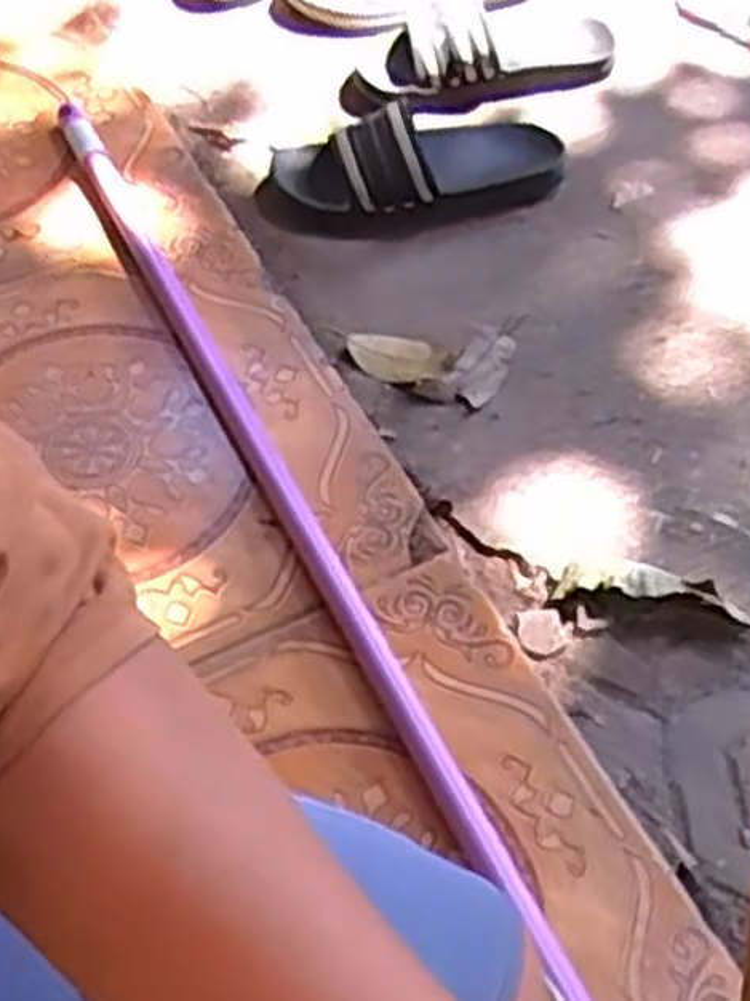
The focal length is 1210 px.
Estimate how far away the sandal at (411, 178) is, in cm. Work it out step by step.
Opposite edges: (257, 201), (555, 134)
Physical size ~ 27.9 cm
Apparent size = sqrt((555 - 257)**2 + (201 - 134)**2) = 305 px
Depth = focal length * physical size / apparent size = 1210 * 27.9 / 305 = 110.7 cm
